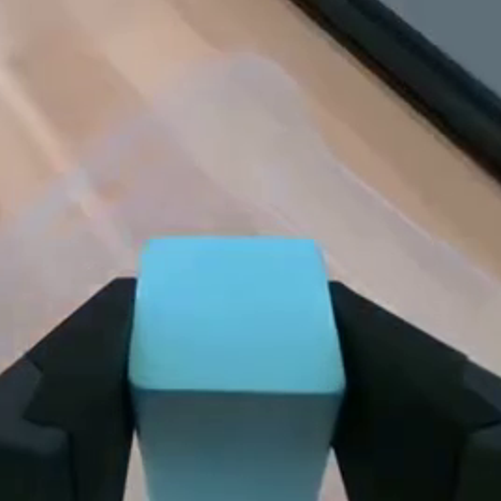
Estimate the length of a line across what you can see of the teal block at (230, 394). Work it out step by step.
Actual span ≈ 2.8 cm
Endpoints: (133, 394), (343, 394)
Span in the image = 343 - 133 = 210 px
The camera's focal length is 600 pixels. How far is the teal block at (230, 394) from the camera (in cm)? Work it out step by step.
Depth = focal length · actual span / span in the image = 600 · 2.8 / 210 = 8.0 cm
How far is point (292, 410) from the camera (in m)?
0.080
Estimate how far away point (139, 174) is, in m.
0.280
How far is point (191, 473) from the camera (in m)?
0.090
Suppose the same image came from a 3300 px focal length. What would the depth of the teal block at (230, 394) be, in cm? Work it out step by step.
Depth = focal length · actual span / span in the image = 3300 · 2.8 / 210 = 44.0 cm
